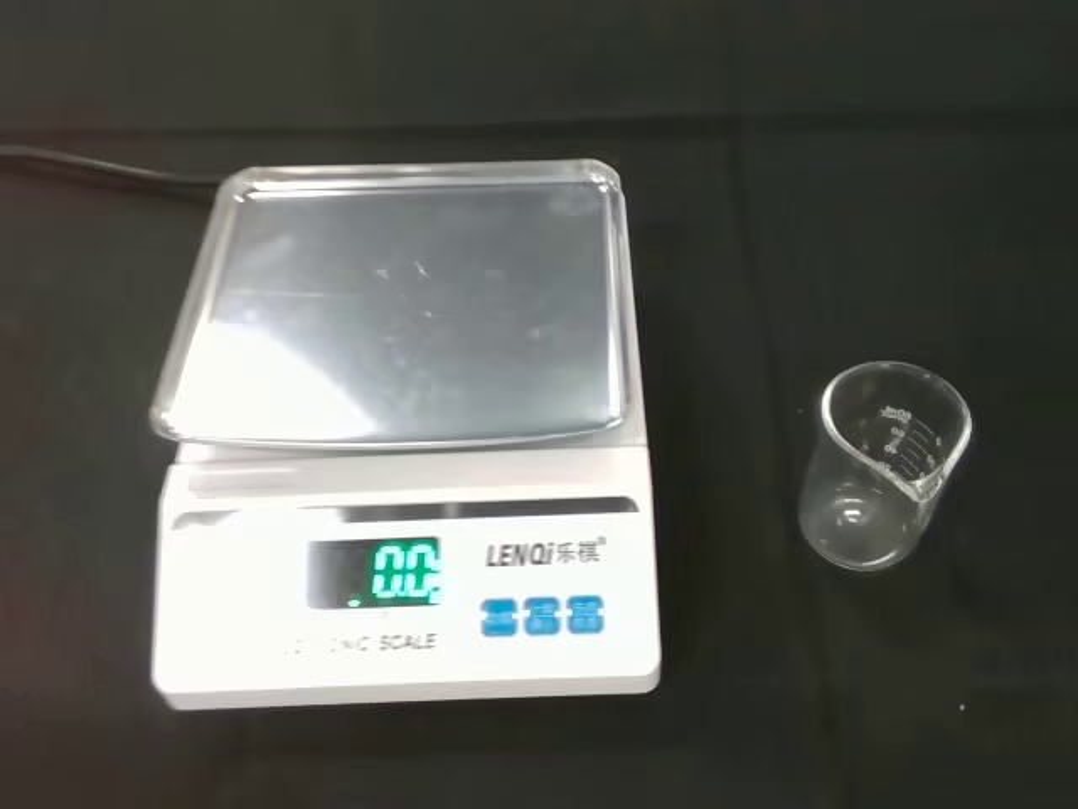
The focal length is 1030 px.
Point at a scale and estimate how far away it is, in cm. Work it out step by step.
Location: (406, 498)
Opposite edges: (177, 440), (643, 423)
Apparent size = sqrt((643 - 177)**2 + (440 - 423)**2) = 466 px
Physical size ~ 17.9 cm
Depth = focal length * physical size / apparent size = 1030 * 17.9 / 466 = 39.6 cm
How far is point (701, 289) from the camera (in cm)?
52.7
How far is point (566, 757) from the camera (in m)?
0.380
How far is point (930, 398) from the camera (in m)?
0.392
